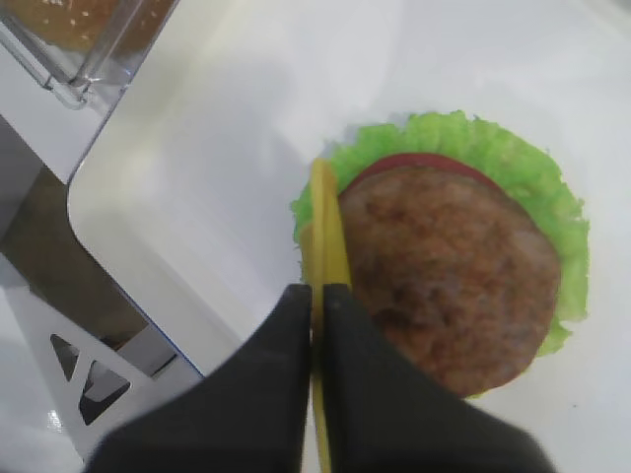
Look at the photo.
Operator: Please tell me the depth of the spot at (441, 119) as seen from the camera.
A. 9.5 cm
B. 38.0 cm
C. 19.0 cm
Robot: C. 19.0 cm
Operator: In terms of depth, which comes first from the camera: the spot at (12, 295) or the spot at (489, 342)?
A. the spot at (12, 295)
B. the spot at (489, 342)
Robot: B. the spot at (489, 342)
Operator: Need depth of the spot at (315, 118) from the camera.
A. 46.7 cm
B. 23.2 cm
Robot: B. 23.2 cm
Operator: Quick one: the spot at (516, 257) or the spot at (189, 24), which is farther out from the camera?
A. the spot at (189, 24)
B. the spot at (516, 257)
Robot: A. the spot at (189, 24)
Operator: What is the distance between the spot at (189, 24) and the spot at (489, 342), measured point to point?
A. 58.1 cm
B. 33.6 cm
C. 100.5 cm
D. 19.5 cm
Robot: D. 19.5 cm
